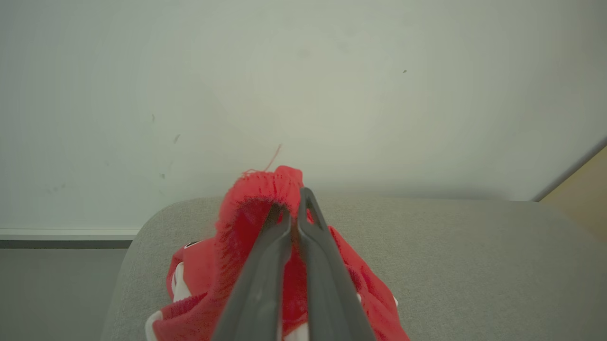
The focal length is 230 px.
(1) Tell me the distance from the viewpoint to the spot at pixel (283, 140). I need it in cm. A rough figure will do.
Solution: 43 cm.
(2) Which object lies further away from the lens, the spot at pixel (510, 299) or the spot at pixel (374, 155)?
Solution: The spot at pixel (374, 155).
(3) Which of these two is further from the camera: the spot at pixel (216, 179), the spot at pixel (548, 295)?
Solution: The spot at pixel (216, 179).
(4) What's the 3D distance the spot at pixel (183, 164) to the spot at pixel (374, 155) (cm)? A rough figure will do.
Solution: 38 cm.
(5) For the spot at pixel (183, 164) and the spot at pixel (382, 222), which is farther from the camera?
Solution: The spot at pixel (183, 164).
